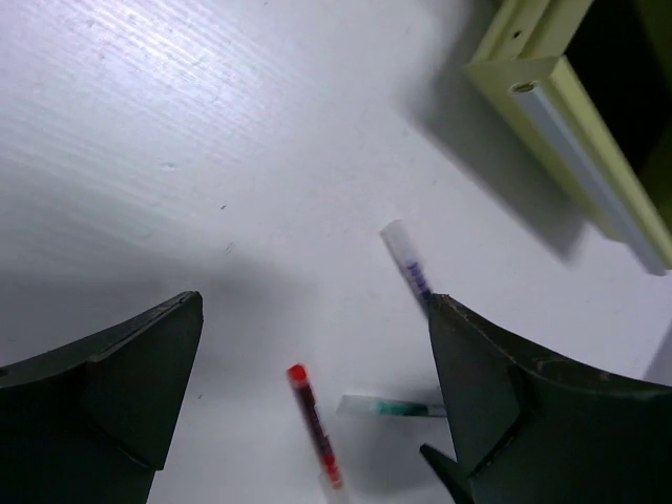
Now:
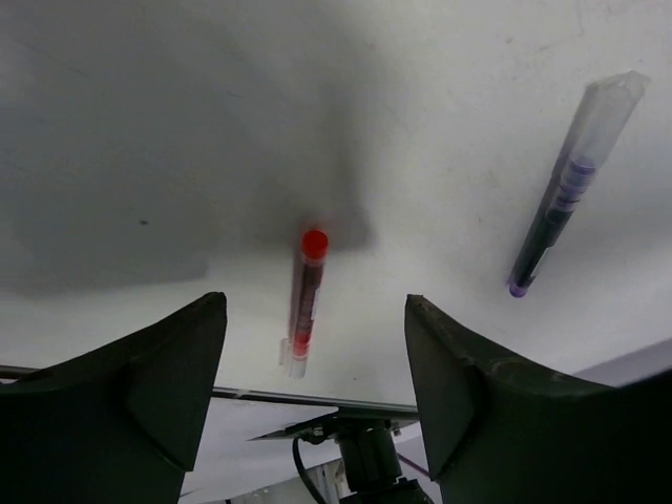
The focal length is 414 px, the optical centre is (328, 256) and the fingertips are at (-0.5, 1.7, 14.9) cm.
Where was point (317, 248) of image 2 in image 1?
[300, 372]
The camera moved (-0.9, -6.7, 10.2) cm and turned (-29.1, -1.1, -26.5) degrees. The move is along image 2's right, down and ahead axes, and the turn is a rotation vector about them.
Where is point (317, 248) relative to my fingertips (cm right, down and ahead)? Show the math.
Match in image 1: (300, 372)
Lens distortion: small
With the camera's turn undone = (300, 372) rotated by (29.1, 1.1, 26.5) degrees = (308, 141)
Shift in y = 141 - 248 = -107 px
Pixels from centre = 141 - 256 = -115 px
Depth = (focal length * move down - pixels from centre * move ahead) / shift = (414 * (-6.7) - (-115) * 10.2) / (-107) = (-2773.8 - (-1173)) / (-107) = -1600.8 / (-107) = 15.0 cm
Right of the camera = (x - centre x) * depth / focal length = (317 - 328) * 15.0 / 414 = -0.4 cm
Down from the camera = (y - centre y) * depth / focal length = (248 - 256) * 15.0 / 414 = -0.3 cm
Offset = (right, down, depth) - fingertips = (-0.4, -0.3, 15.0) - (-0.5, 1.7, 14.9) = (0.1, -2.0, 0.1) cm
Would closing now pinch that exact spot? no
